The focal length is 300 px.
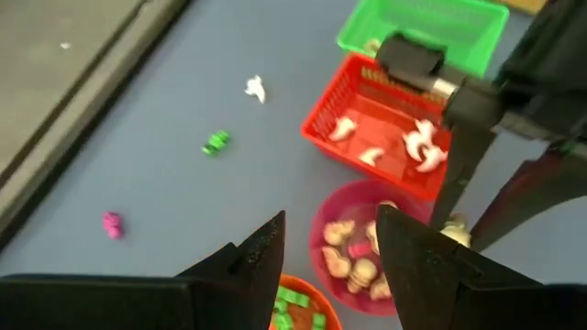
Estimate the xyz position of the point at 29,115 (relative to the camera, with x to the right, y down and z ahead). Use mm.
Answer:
(-1367, -271, 1507)

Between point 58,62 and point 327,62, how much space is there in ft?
6.082

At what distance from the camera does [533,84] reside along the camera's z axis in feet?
0.478

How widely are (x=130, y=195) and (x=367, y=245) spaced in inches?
11.43

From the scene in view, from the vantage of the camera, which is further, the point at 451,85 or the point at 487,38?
the point at 487,38

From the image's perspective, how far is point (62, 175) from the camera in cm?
39.1

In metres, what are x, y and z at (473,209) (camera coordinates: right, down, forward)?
(0.187, 0.044, 0.310)

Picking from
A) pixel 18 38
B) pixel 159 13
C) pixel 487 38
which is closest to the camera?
pixel 487 38

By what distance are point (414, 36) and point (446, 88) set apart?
0.264 m

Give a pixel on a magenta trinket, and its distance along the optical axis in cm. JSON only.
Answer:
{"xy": [112, 225], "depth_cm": 34.3}

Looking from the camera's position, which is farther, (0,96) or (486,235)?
(0,96)

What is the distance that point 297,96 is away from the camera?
0.385 m

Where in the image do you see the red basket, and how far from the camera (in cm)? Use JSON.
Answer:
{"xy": [385, 137], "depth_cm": 34.7}

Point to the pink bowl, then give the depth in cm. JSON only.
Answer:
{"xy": [365, 240], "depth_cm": 30.6}

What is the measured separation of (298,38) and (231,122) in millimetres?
155

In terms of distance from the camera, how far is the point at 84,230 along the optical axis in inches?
14.20

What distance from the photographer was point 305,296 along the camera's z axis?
287mm

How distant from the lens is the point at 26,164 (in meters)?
0.393

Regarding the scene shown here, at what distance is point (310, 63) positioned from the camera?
399mm

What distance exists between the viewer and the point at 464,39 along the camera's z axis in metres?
0.362
